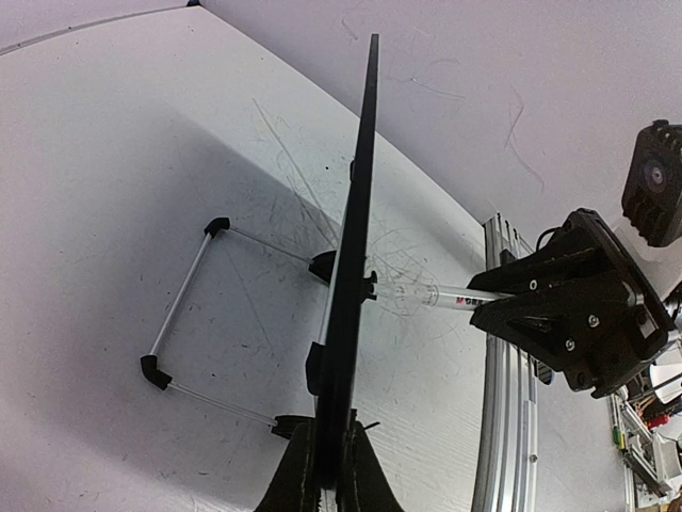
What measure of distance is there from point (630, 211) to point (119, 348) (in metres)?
0.310

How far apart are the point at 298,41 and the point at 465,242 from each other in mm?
468

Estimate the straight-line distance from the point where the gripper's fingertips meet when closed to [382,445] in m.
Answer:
0.225

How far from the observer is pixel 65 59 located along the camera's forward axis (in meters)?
0.307

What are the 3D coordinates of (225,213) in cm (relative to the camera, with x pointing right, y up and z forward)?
(-9.9, 3.3, 32.7)

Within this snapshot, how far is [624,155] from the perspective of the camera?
1.638ft

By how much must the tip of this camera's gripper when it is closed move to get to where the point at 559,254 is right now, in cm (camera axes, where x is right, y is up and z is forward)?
(12.0, 4.9, 7.2)

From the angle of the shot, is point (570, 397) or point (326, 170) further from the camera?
point (570, 397)

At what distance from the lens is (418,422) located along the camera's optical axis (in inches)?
12.42

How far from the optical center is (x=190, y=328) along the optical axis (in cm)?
24.9

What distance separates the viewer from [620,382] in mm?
147

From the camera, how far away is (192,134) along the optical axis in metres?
0.360

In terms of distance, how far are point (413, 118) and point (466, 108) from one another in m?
0.097

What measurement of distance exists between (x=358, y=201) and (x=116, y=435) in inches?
8.13

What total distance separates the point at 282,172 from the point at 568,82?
0.496 m

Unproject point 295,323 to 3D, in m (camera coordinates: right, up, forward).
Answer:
(-0.031, -0.064, 0.306)

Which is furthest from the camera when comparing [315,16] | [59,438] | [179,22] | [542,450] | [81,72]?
[315,16]

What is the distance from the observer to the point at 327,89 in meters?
0.628

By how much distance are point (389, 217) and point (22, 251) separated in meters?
0.420

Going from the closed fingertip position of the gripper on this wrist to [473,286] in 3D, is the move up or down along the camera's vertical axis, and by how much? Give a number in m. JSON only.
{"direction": "up", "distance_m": 0.034}

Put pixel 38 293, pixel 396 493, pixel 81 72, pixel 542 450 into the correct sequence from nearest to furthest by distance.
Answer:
1. pixel 38 293
2. pixel 396 493
3. pixel 81 72
4. pixel 542 450

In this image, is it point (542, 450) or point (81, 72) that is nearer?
point (81, 72)

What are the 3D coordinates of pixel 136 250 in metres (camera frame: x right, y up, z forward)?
(-0.152, -0.001, 0.256)

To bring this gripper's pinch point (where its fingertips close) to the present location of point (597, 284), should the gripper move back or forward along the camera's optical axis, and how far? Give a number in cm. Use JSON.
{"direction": "forward", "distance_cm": 5.1}

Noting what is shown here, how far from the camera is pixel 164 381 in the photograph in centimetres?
21.4

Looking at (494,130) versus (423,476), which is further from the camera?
(494,130)

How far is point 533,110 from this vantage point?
527mm
